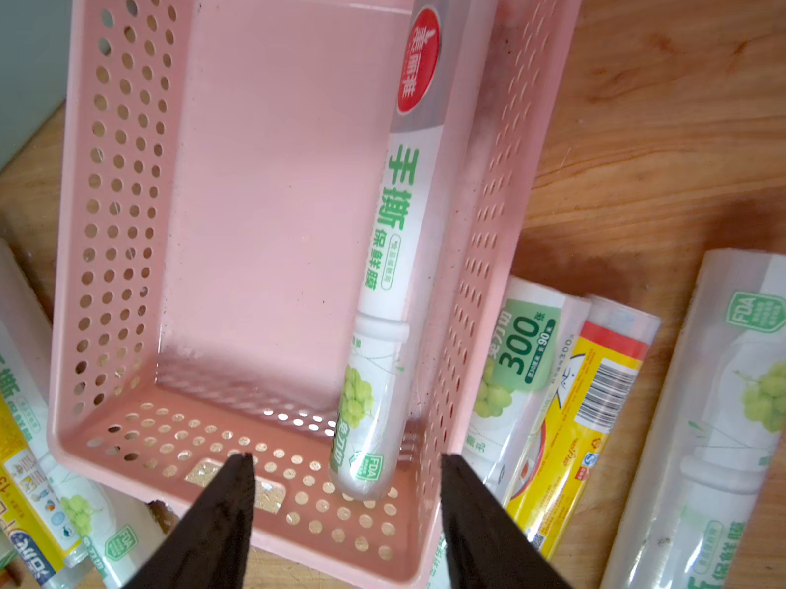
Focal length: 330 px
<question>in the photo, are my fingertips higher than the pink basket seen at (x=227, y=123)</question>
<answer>No.</answer>
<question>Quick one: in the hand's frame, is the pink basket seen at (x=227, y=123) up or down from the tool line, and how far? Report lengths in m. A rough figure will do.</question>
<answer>Shift 0.08 m up.</answer>
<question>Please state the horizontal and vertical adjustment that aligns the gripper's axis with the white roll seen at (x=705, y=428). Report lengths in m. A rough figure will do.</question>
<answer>Move the gripper 0.20 m right and 0.06 m down.</answer>
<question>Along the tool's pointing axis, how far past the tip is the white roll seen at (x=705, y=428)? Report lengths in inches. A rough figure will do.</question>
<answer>I'd say 3 in.</answer>
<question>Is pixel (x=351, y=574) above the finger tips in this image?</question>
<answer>No.</answer>
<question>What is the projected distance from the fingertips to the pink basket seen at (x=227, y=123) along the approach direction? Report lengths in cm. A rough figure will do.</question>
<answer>22 cm forward.</answer>
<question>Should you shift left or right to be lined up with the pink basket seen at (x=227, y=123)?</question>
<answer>It's left for the pink basket seen at (x=227, y=123).</answer>
